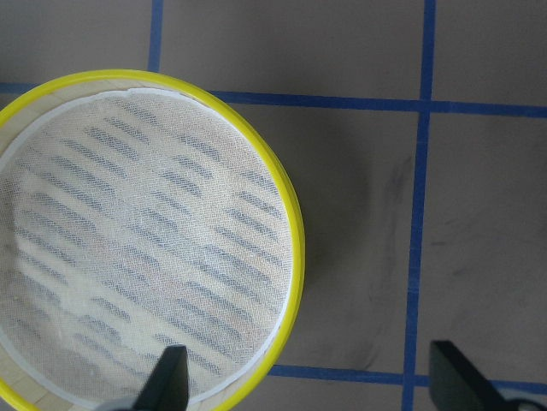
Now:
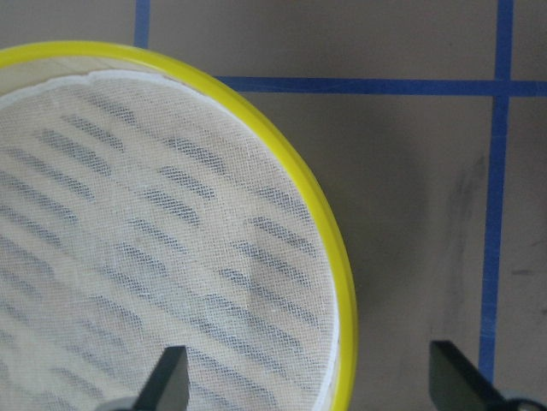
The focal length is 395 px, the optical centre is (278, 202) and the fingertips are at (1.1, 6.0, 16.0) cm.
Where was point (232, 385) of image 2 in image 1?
[221, 308]
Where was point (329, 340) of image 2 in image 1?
[289, 275]
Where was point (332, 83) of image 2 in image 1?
[299, 99]
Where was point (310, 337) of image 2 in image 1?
[276, 274]
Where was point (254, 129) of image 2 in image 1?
[240, 131]
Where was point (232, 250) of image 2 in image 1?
[224, 214]
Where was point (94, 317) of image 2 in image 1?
[125, 259]
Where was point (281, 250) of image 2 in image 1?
[257, 214]
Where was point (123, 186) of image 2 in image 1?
[148, 168]
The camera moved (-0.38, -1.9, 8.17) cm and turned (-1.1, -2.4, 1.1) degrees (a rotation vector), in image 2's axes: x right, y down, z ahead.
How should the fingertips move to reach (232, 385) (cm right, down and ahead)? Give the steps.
Match in image 1: (221, 308)
Lens distortion: small
Corrected for the turn = (221, 308) rotated by (1.1, 2.4, -1.1) degrees = (240, 300)
Shift in y = 300 - 385 = -85 px
Pixels from centre = 300 - 202 = 98 px
Depth = (focal length * move down - pixels from centre * move ahead) / shift = (395 * (-1.9) - 98 * 8.17) / (-85) = (-750.5 - 800.66) / (-85) = -1551.16 / (-85) = 18.2 cm
Right of the camera = (x - centre x) * depth / focal length = (232 - 278) * 18.2 / 395 = -2.1 cm
Down from the camera = (y - centre y) * depth / focal length = (385 - 202) * 18.2 / 395 = 8.4 cm
Offset = (right, down, depth) - fingertips = (-2.1, 8.4, 18.2) - (1.1, 6.0, 16.0) = (-3.2, 2.4, 2.2) cm
Between the fingers? no
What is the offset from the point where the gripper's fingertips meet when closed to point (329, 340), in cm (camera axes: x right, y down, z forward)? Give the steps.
Match in image 1: (289, 275)
Lens distortion: small
Corrected for the turn = (289, 275) rotated by (1.1, 2.4, -1.1) degrees = (307, 267)
Shift in y = 267 - 340 = -73 px
Pixels from centre = 267 - 202 = 65 px
Depth = (focal length * move down - pixels from centre * move ahead) / shift = (395 * (-1.9) - 65 * 8.17) / (-73) = (-750.5 - 531.05) / (-73) = -1281.55 / (-73) = 17.6 cm
Right of the camera = (x - centre x) * depth / focal length = (329 - 278) * 17.6 / 395 = 2.3 cm
Down from the camera = (y - centre y) * depth / focal length = (340 - 202) * 17.6 / 395 = 6.1 cm
Offset = (right, down, depth) - fingertips = (2.3, 6.1, 17.6) - (1.1, 6.0, 16.0) = (1.2, 0.1, 1.6) cm
Between the fingers? no
